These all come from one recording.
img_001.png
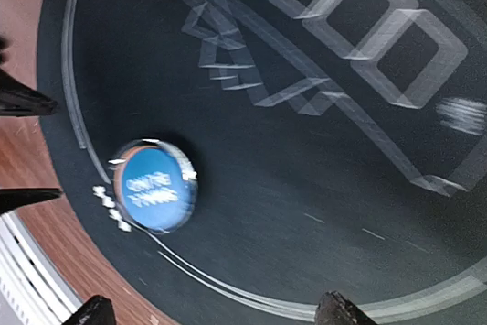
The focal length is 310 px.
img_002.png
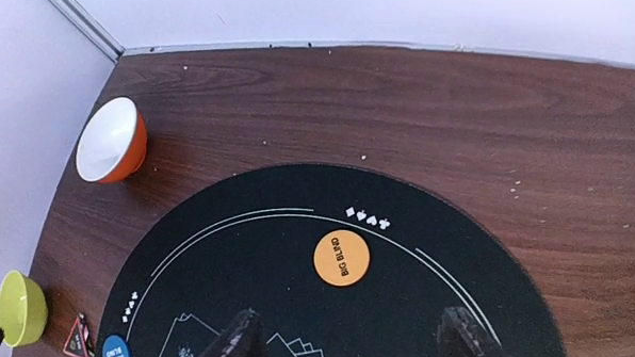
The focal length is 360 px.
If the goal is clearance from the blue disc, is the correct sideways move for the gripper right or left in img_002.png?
right
